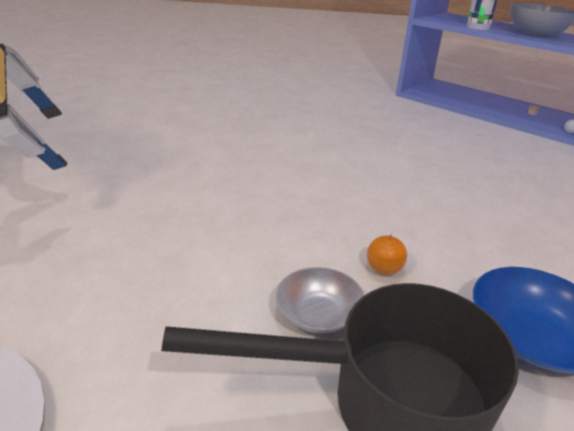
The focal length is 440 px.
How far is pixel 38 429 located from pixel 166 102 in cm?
96.8

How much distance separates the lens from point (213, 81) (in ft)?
4.687

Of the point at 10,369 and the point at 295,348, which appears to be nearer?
the point at 295,348

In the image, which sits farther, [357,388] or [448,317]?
[448,317]

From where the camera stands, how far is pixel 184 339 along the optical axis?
0.392 metres

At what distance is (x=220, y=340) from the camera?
0.397 metres

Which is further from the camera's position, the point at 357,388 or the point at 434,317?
the point at 434,317

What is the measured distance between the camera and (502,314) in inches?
22.97

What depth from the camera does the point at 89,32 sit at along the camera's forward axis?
75.03 inches

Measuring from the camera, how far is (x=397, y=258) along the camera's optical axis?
24.48 inches

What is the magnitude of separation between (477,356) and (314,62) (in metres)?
1.436

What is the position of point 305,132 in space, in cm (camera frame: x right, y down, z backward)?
(4.8, -20.7, -110.7)

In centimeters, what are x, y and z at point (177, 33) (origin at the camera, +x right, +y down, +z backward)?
(-48.0, -80.1, -199.4)

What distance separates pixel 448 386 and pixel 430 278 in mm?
193

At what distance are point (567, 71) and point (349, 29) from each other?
108.9 cm

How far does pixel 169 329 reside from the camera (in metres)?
0.395

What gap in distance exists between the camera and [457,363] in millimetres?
513
